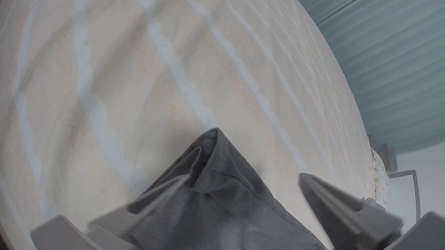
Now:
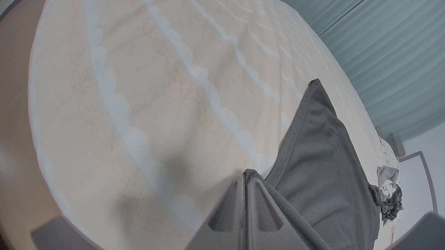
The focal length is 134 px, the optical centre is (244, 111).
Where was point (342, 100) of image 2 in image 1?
[324, 125]
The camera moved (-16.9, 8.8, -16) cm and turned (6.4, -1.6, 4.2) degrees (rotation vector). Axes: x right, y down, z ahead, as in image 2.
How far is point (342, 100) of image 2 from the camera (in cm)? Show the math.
Match in image 1: (324, 125)
Lens distortion: too large to triangulate
Depth ~ 42.6 cm
